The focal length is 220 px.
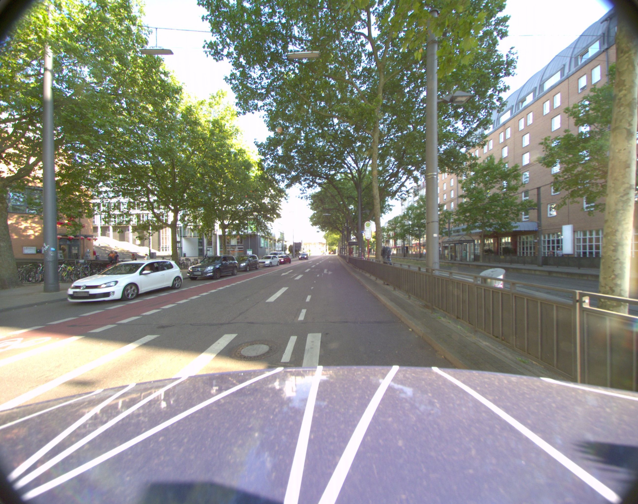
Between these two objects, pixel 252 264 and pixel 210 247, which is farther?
pixel 210 247

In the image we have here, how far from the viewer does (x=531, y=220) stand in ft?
107

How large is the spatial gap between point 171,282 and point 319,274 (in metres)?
9.60

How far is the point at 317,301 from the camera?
7661 mm

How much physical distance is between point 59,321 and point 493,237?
51.1 meters

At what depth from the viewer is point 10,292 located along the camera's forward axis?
9973mm

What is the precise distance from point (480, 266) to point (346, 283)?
50.5ft

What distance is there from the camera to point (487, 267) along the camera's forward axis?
19.3 metres

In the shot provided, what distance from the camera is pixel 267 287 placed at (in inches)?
445

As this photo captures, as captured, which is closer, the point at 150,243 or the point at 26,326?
the point at 26,326

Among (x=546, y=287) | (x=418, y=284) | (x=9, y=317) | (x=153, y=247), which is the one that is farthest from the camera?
(x=153, y=247)

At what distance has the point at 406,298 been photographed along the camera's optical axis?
251 inches

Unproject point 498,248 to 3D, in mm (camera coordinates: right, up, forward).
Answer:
(30913, 1004, 38775)

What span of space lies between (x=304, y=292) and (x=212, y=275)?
772 cm

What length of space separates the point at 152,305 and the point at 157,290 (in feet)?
6.34

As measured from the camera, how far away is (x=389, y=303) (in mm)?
6571

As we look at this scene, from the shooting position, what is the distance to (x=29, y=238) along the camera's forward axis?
27.2 m

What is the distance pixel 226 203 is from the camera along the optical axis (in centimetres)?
2915

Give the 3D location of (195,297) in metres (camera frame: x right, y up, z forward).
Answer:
(-5.06, -1.74, 9.10)

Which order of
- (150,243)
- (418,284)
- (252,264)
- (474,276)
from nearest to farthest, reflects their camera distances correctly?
(418,284) → (474,276) → (252,264) → (150,243)

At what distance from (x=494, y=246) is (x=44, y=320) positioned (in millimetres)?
51616

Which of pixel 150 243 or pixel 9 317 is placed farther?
pixel 150 243

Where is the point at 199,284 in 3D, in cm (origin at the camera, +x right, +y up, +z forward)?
(-716, -177, 1332)
